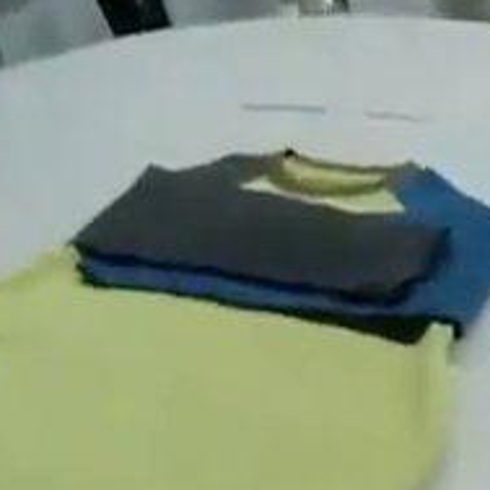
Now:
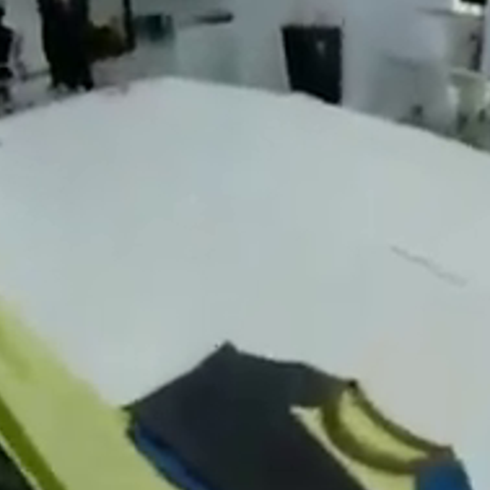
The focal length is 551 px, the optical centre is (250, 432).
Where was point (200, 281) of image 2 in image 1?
[34, 207]
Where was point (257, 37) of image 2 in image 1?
[74, 10]
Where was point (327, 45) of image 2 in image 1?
out of view
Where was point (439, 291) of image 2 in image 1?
[299, 123]
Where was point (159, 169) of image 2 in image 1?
out of view
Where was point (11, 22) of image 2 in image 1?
out of view
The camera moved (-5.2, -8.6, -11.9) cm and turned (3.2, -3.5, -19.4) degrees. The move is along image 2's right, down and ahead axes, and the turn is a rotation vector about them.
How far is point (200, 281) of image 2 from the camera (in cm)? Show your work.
Match in image 1: (34, 207)
Lens distortion: too large to triangulate
Depth ~ 69.1 cm
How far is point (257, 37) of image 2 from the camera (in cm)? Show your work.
Match in image 1: (74, 10)
Lens distortion: too large to triangulate
Depth ~ 197.4 cm
